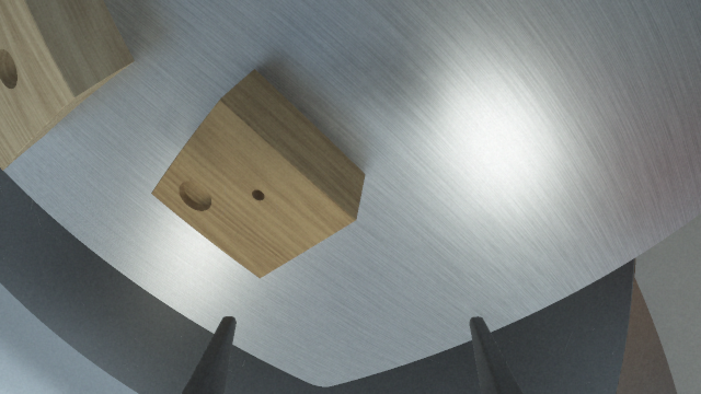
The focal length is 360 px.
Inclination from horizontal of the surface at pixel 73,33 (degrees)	90
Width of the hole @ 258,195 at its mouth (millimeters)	6
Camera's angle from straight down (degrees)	39
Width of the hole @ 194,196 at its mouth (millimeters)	18
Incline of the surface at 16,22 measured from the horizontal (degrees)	0
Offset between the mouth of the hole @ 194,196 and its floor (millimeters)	5
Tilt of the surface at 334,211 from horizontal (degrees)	1
